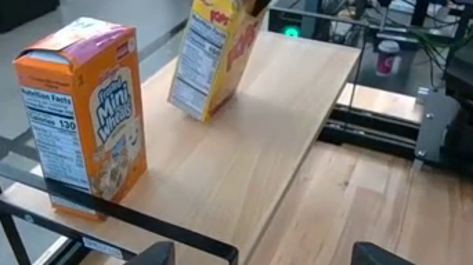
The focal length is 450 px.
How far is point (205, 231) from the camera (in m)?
0.32
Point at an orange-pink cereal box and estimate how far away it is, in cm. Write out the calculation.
Pixel: (82, 113)
Edges: (73, 23), (87, 192)
Apparent span = √((87 - 73)² + (192 - 23)²) = 170 px
Actual span ≈ 10.7 cm
Distance from the camera = focal length × actual span / apparent span = 450 × 10.7 / 170 = 28.3 cm
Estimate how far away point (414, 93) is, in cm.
215.2
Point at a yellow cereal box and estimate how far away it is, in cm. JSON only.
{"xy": [215, 46], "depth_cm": 36.3}
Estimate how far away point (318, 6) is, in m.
1.64
